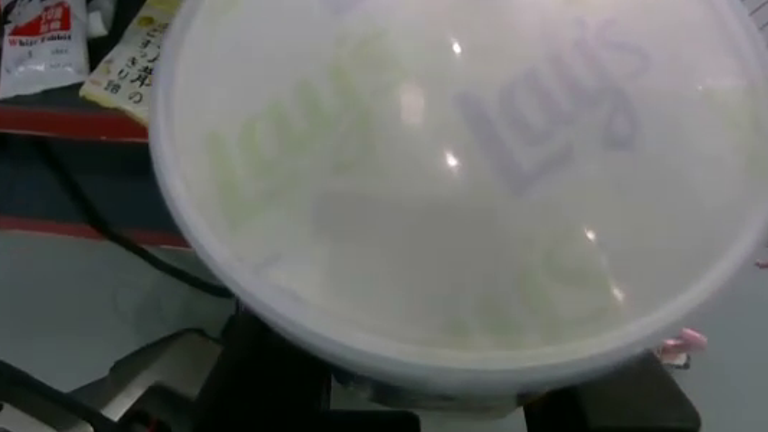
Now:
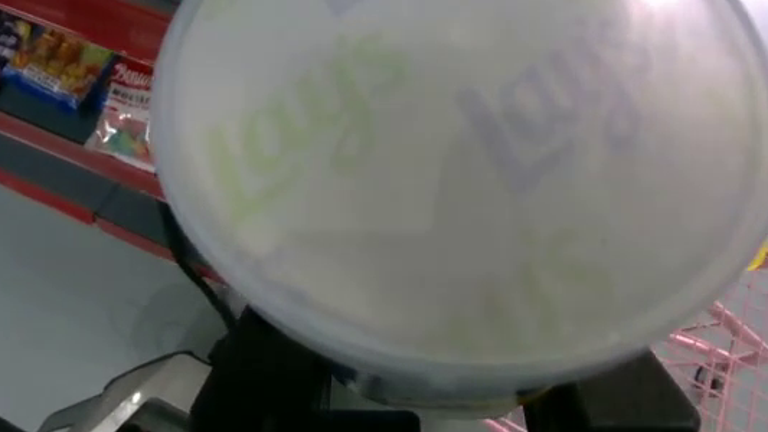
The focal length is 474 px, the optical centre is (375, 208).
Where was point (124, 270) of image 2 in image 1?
[46, 265]
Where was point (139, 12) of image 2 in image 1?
out of view
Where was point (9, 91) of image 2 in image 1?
out of view
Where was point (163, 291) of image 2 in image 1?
[92, 273]
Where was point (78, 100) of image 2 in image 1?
out of view
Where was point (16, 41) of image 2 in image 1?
out of view
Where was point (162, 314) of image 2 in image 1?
[96, 296]
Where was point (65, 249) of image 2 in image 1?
out of view
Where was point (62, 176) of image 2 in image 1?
out of view
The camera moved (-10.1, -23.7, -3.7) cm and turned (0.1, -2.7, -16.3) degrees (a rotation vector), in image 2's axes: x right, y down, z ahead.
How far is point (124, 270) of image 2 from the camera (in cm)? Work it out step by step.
Same point in image 1: (46, 265)
Lens distortion: small
With the camera's turn undone = (46, 265) rotated by (-0.1, 2.7, 16.3) degrees = (75, 175)
Disparity in y = 175 - 270 = -95 px
Pixels from centre = 175 - 208 = -33 px
Depth = (focal length * move down - pixels from centre * move ahead) / disparity = (474 * (-23.7) - (-33) * (-3.7)) / (-95) = (-11233.8 - 122.1) / (-95) = -11355.9 / (-95) = 119.5 cm
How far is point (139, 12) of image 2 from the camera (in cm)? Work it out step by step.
Same point in image 1: out of view, so can't triangulate
Depth ≈ 30.7 cm
